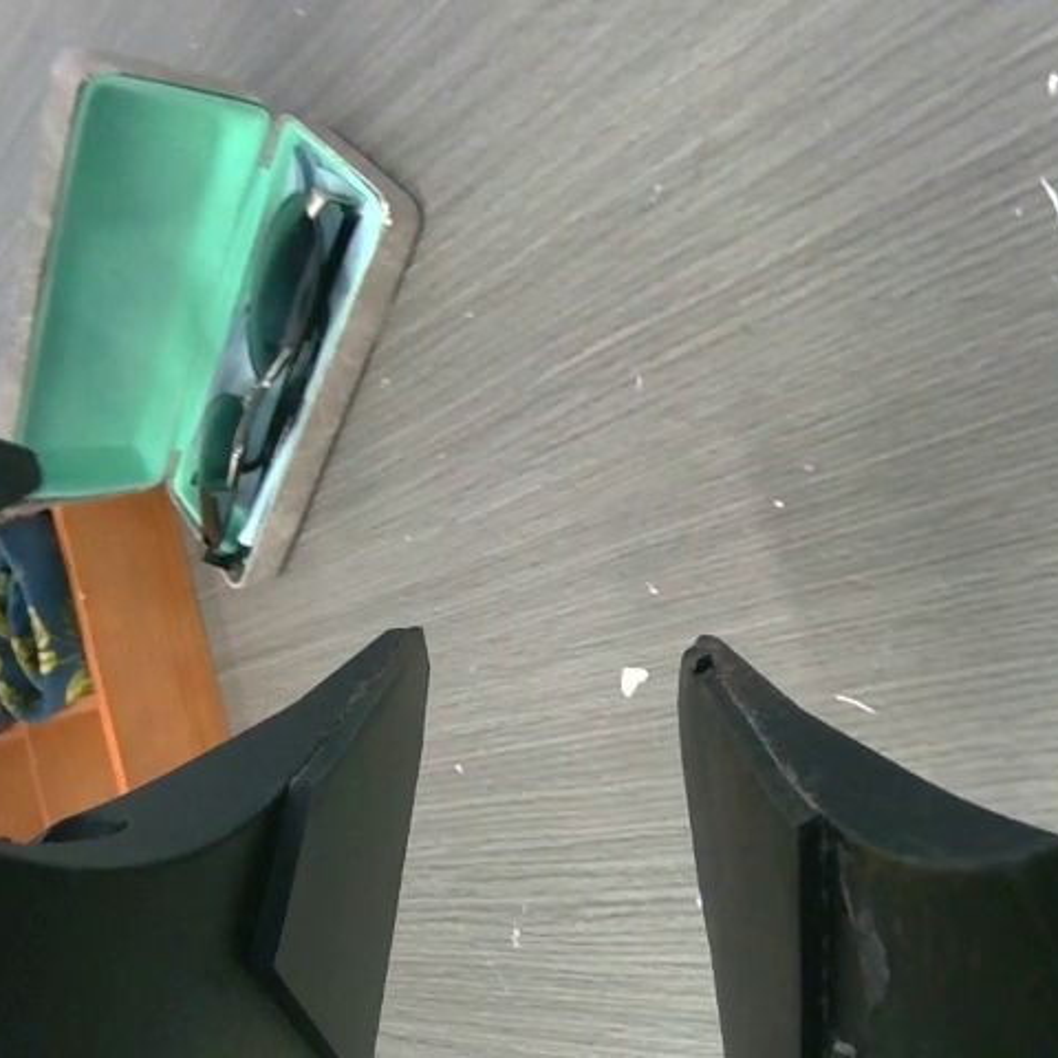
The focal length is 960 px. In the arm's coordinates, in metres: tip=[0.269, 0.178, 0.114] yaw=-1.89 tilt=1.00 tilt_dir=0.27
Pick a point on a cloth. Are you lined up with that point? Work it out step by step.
Cloth: pixel (40, 677)
Spot straight below the gripper: (833, 584)
Error right in the picture: about -0.306 m
Error up in the picture: about -0.059 m
Picture right, in the arm's axes = (cos(yaw), sin(yaw)) = (cos(-1.89), sin(-1.89)) = (-0.314, -0.949)
Picture up, in the arm's axes = (-sin(yaw), cos(yaw)) = (0.949, -0.314)
Move = error right * picture right + error up * picture up = -0.306 * (-0.314, -0.949) + (-0.059) * (0.949, -0.314) = (0.040, 0.309) m
Goal = tip + move = (0.269, 0.178) + (0.040, 0.309) = (0.309, 0.487) m
Length of the move = sqrt(0.040^2 + 0.309^2) = 0.312 m
Lined up (within 0.02 m)? 0.312 >= 0.02, so no
